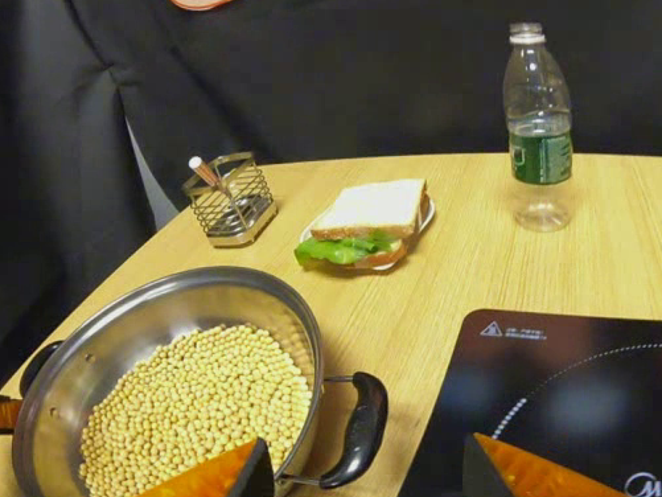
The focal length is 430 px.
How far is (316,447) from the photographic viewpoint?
0.887ft

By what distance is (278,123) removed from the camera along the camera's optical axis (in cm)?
80.0

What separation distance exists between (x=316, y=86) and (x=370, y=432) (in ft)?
2.176

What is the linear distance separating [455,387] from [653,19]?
1.902 feet

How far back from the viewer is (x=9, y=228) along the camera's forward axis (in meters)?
0.717

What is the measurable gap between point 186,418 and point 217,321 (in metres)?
0.110

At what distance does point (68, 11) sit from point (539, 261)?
1.031m

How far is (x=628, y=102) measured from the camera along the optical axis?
1.539ft

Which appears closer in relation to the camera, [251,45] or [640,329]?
[640,329]

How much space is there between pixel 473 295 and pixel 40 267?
885 mm

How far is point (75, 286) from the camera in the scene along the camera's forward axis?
2.815ft

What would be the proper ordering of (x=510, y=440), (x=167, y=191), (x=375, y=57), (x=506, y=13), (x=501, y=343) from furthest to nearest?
(x=167, y=191) → (x=375, y=57) → (x=506, y=13) → (x=501, y=343) → (x=510, y=440)

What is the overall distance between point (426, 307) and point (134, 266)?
0.446 m

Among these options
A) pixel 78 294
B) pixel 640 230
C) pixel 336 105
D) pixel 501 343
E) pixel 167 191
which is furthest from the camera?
pixel 167 191

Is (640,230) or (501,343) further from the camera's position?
(640,230)

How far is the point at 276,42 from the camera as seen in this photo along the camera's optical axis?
655 millimetres

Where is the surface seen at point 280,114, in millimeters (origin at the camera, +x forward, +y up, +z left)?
(779, 292, 99)

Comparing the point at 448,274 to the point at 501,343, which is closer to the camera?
the point at 501,343

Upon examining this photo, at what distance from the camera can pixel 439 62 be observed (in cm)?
57.2

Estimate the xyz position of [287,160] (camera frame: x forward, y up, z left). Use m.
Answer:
(0.861, 0.206, 0.091)

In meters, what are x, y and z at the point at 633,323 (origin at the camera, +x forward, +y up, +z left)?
(0.217, -0.053, -0.192)

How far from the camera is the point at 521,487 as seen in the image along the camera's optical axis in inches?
3.67

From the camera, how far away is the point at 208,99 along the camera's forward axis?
0.832 meters
